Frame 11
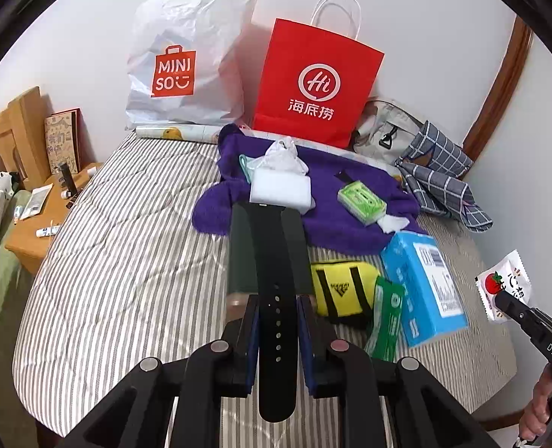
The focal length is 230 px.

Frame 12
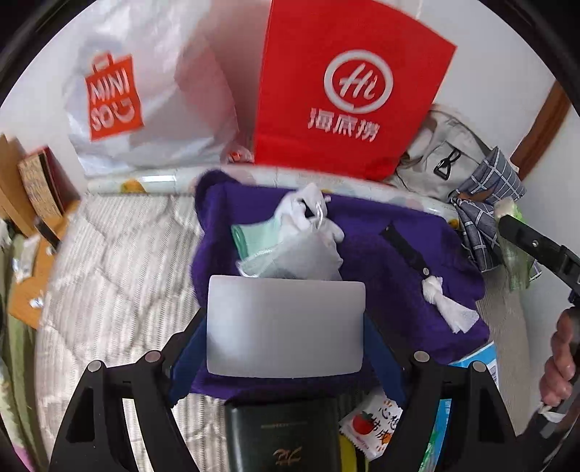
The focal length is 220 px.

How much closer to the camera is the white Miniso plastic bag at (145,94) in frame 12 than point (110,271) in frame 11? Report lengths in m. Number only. 0.076
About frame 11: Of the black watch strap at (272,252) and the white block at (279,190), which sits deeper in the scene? white block
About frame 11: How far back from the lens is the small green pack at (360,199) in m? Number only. 0.355
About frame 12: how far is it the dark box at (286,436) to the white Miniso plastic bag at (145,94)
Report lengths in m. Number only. 0.307
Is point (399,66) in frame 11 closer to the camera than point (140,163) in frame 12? no
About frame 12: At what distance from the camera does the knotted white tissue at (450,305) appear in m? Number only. 0.209
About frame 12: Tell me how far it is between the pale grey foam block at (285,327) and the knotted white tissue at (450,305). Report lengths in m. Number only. 0.225
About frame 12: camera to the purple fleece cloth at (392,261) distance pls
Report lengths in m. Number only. 0.263
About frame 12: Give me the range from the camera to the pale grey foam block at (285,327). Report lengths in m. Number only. 0.101
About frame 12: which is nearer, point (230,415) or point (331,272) point (230,415)
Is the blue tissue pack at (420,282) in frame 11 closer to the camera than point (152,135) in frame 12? no
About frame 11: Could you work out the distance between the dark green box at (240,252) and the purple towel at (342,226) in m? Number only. 0.153
